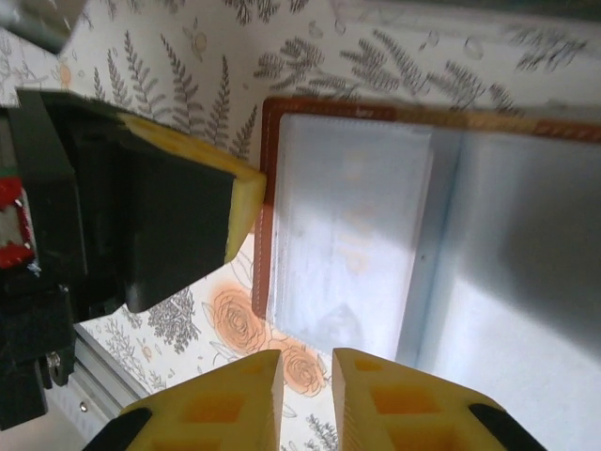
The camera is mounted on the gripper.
From the camera, how far is the spot at (81, 301)? [cm] A rough figure will do.
Answer: approximately 12 cm
camera to the spot at (46, 285) distance pls
[cm] A rough figure will do.
Answer: approximately 8 cm
What's the distance to the spot at (72, 192) from the camera position? [cm] A rough figure will do.
Answer: approximately 7 cm
At what distance from the camera does the spot at (406, 341) appear? [cm] A rough figure will do.
Answer: approximately 15 cm
Which is more close to camera, the spot at (343, 78) or the spot at (73, 73)?
Answer: the spot at (343, 78)
Looking at this photo, what's the depth of the spot at (353, 413)? [cm] A rough figure will do.
Answer: approximately 6 cm
